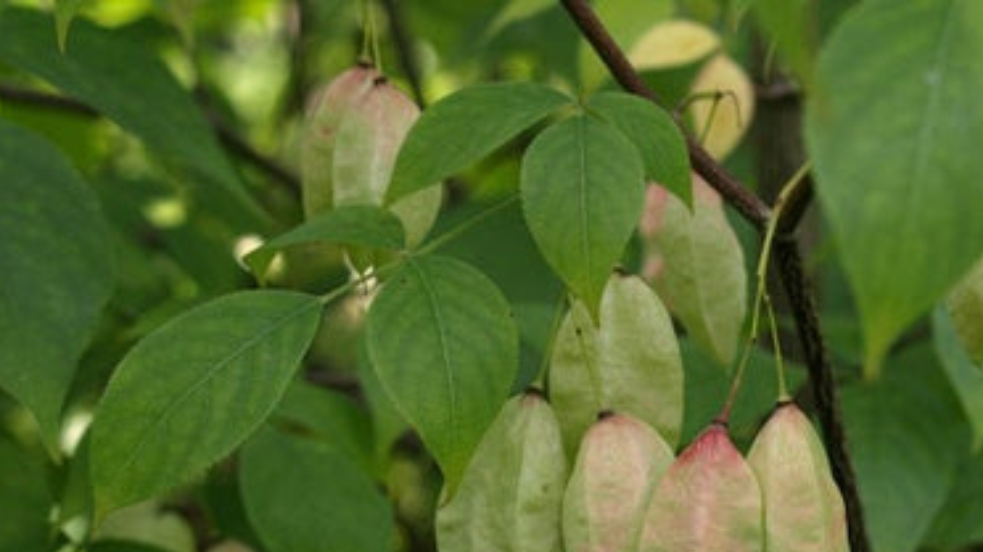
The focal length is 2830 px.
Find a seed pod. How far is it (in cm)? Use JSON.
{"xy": [508, 532], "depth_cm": 50.1}
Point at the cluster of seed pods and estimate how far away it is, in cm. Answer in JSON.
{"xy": [638, 503], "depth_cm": 48.8}
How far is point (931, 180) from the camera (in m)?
0.366
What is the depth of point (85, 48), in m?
0.605
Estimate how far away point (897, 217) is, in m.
0.364
